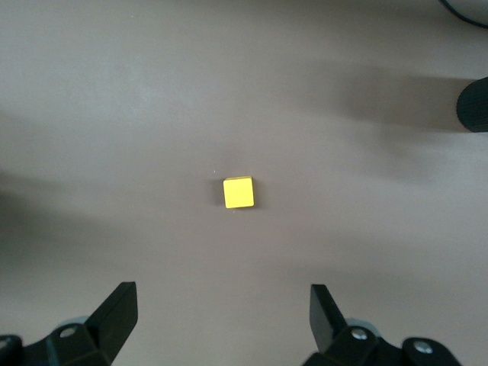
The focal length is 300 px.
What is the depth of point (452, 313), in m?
0.58
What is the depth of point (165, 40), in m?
0.54
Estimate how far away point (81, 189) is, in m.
0.57
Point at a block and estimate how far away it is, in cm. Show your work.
Position in the image: (238, 188)
Opposite edges: (237, 177), (239, 206)
Apparent size = √((239 - 237)² + (206 - 177)²) = 29 px
Real size ≈ 5.2 cm
Depth = focal length · real size / apparent size = 300 · 5.2 / 29 = 53.8 cm
